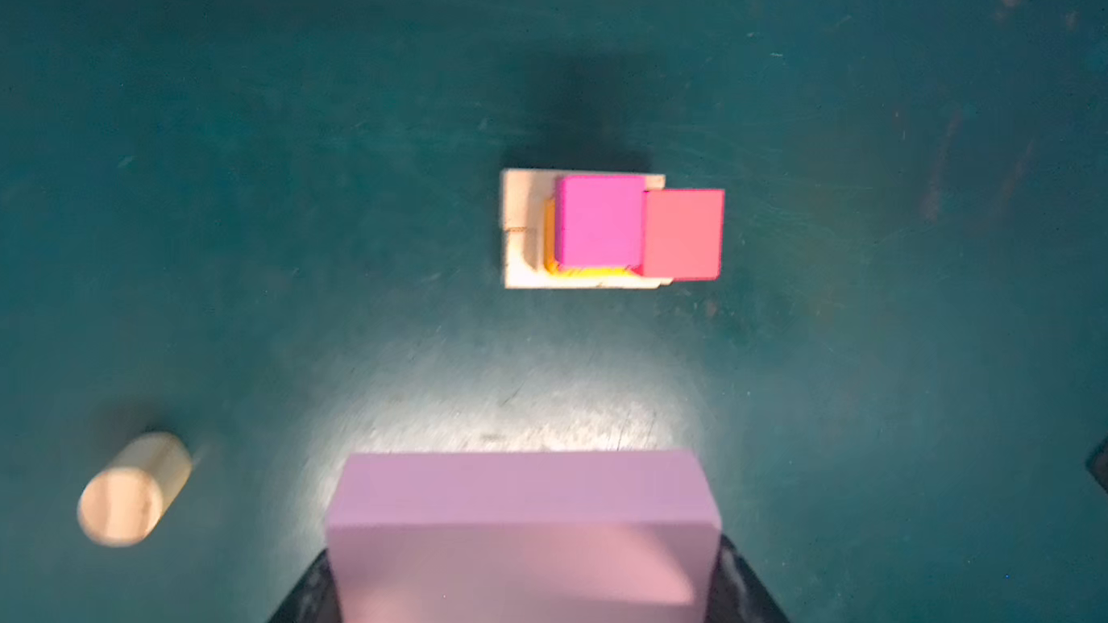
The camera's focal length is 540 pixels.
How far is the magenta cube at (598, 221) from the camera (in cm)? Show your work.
True size ≈ 3.1 cm
Edges: (555, 221), (643, 222)
Size in the image = √((643 - 555)² + (222 - 221)²) = 88 px
Depth = focal length · true size / size in the image = 540 · 3.1 / 88 = 19.0 cm
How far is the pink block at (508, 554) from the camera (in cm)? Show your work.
True size ≈ 6.0 cm
Edges: (330, 557), (716, 552)
Size in the image = √((716 - 330)² + (557 - 552)²) = 386 px
Depth = focal length · true size / size in the image = 540 · 6.0 / 386 = 8.4 cm
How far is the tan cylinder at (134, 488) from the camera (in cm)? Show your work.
True size ≈ 2.9 cm
Edges: (105, 467), (165, 511)
Size in the image = √((165 - 105)² + (511 - 467)²) = 74 px
Depth = focal length · true size / size in the image = 540 · 2.9 / 74 = 21.2 cm
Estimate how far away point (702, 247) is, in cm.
19.4
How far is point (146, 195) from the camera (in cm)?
22.6
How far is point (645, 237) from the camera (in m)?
0.190
